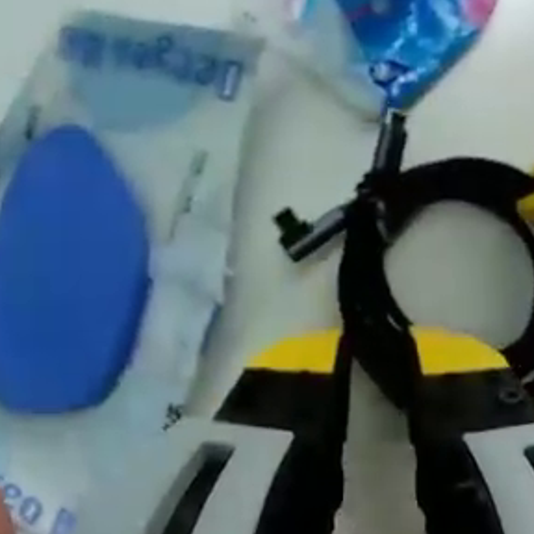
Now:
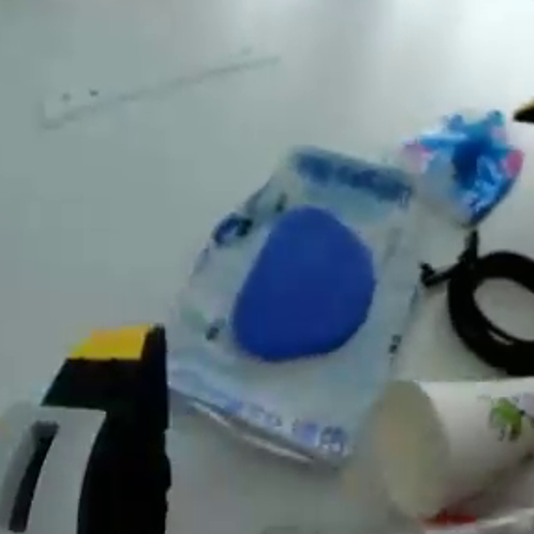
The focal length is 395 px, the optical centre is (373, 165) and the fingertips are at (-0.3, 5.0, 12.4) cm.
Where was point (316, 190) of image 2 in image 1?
[83, 89]
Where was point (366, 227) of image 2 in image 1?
[147, 155]
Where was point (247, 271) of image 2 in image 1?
out of view
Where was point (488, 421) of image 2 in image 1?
out of view
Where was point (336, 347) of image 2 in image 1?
[94, 405]
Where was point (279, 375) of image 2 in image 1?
[38, 437]
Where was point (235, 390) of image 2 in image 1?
out of view
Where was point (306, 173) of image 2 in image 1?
[74, 59]
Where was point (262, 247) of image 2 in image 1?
out of view
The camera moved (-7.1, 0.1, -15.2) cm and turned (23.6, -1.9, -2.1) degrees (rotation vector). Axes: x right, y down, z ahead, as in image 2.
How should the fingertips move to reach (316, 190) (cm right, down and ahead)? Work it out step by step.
In image 1: (83, 89)
Lens distortion: too large to triangulate
Estimated depth ≈ 28.4 cm
Right of the camera = (x − centre x) × depth / focal length = (316 − 373) × 28.4 / 395 = -4.1 cm
Down from the camera = (y − centre y) × depth / focal length = (190 − 165) × 28.4 / 395 = 1.8 cm
From the fingertips = (right, down, depth) − fingertips = (-4.1, 1.8, 28.4) − (-0.3, 5.0, 12.4) = (-3.8, -3.2, 16.0) cm
Would closing now pinch that exact spot? no
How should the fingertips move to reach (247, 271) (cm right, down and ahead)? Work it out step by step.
In image 1: out of view, so can't triangulate
Estimated depth ≈ 22.5 cm
Right of the camera ≈ -7.6 cm
Down from the camera ≈ 6.4 cm
From the fingertips = (right, down, depth) − fingertips = (-7.6, 6.4, 22.5) − (-0.3, 5.0, 12.4) = (-7.3, 1.4, 10.1) cm
Would closing now pinch that exact spot? no
